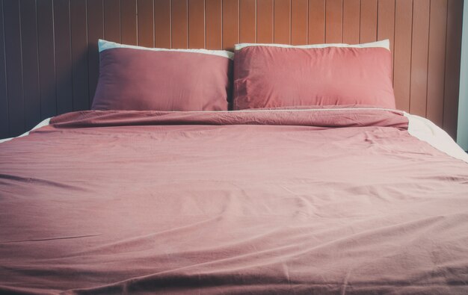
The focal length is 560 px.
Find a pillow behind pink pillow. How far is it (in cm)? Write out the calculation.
Pixel: (312, 75)
Edges: (235, 76), (390, 75)
Size in pixels = sqrt((390 - 235)^2 + (76 - 75)^2) = 155 px
True size ≈ 67.0 cm
Distance = focal length * true size / size in pixels = 560 * 67.0 / 155 = 242.1 cm
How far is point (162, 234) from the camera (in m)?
1.242
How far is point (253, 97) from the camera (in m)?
2.392
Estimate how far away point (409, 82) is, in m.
2.740
